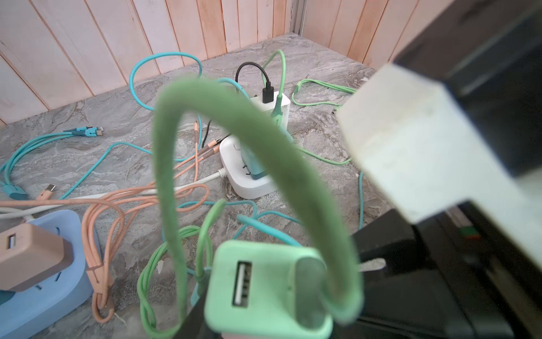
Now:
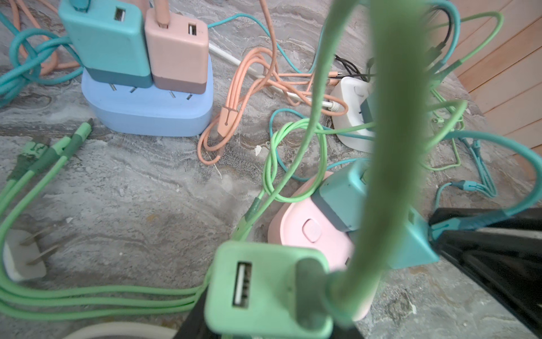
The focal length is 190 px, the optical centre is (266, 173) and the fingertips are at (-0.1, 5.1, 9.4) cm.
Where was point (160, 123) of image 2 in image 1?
[39, 319]
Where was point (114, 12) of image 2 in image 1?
out of view
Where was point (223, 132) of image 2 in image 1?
[99, 289]
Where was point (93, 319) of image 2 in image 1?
out of view
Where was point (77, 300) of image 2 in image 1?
out of view
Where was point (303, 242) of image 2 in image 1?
out of view
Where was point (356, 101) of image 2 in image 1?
[238, 156]
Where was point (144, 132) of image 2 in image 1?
[29, 335]
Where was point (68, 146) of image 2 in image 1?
out of view
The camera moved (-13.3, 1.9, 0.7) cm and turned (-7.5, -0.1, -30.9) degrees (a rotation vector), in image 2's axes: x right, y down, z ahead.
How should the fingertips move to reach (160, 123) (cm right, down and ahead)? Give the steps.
Match in image 1: (39, 319)
Lens distortion: small
Corrected for the turn = (39, 319) rotated by (7.5, 0.1, 30.9) degrees = (15, 158)
Shift in x = 15 − 160 = -145 px
Pixels from centre = 15 − 266 = -251 px
Depth = (focal length × move right − pixels from centre × move ahead) / shift = (190 × (-13.3) − (-251) × 0.7) / (-145) = (-2527 − (-175.7)) / (-145) = -2351.3 / (-145) = 16.2 cm
Right of the camera ≈ -9.0 cm
Down from the camera ≈ -4.0 cm
Offset = (right, down, depth) − fingertips = (-9.0, -4.0, 16.2) − (-0.1, 5.1, 9.4) = (-8.9, -9.1, 6.8) cm
Would closing now pinch that exact spot? no
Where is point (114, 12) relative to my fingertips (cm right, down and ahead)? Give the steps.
Match in image 1: out of view, so can't triangulate
Depth ≈ 11.7 cm
Right of the camera ≈ -9.4 cm
Down from the camera ≈ -9.3 cm
Offset = (right, down, depth) − fingertips = (-9.4, -9.3, 11.7) − (-0.1, 5.1, 9.4) = (-9.3, -14.4, 2.3) cm
Would closing now pinch that exact spot? no
